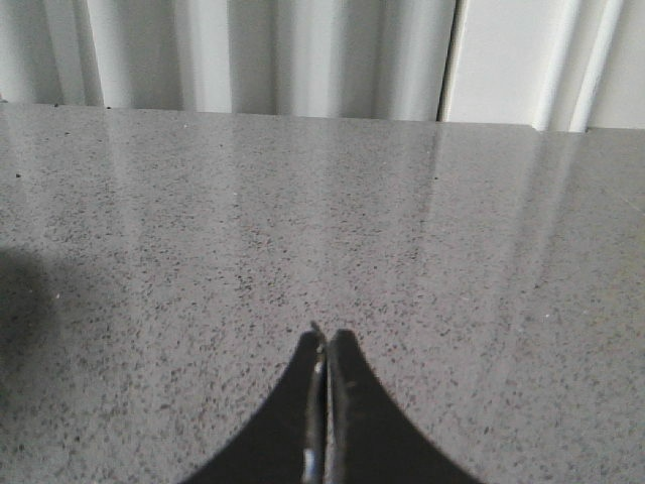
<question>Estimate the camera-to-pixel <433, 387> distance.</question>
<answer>24.3 cm</answer>
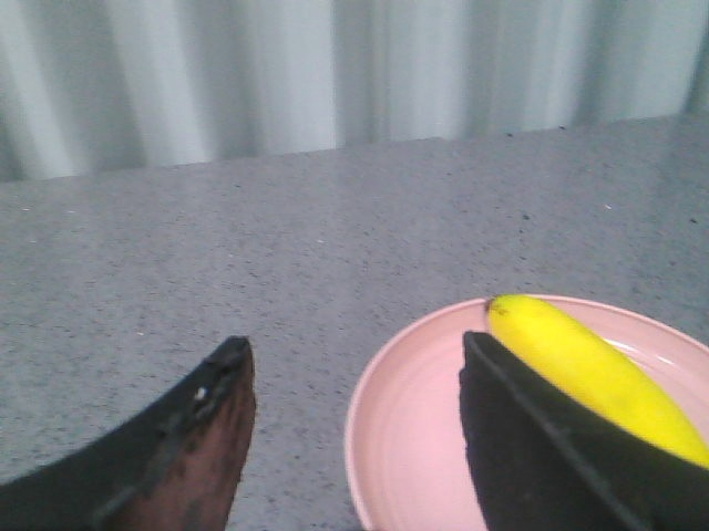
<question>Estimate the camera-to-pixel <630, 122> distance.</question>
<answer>67.6 cm</answer>
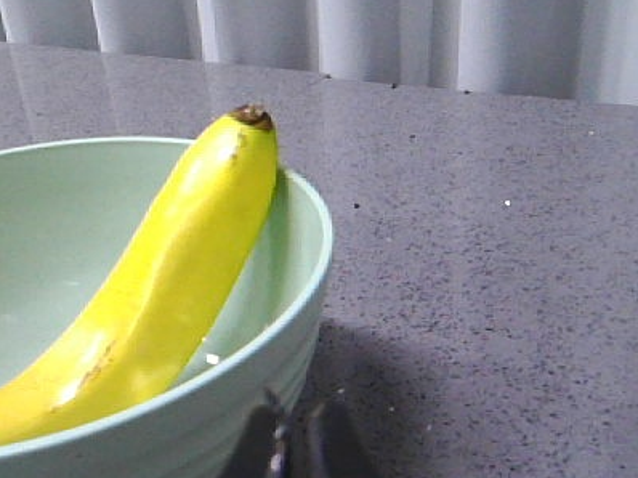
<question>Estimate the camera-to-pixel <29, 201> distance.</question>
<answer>33.1 cm</answer>
